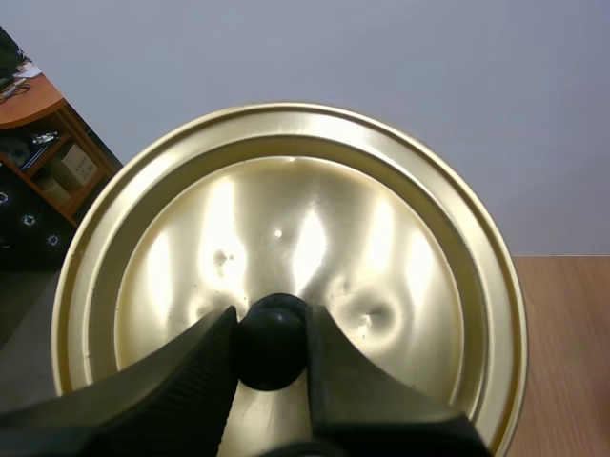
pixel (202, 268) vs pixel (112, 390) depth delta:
3.6 in.
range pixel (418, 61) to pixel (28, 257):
96.9 in.
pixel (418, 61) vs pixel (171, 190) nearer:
Pixel (171, 190).
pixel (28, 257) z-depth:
82.1 in.
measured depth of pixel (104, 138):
19.9 in.
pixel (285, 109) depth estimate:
6.3 in.
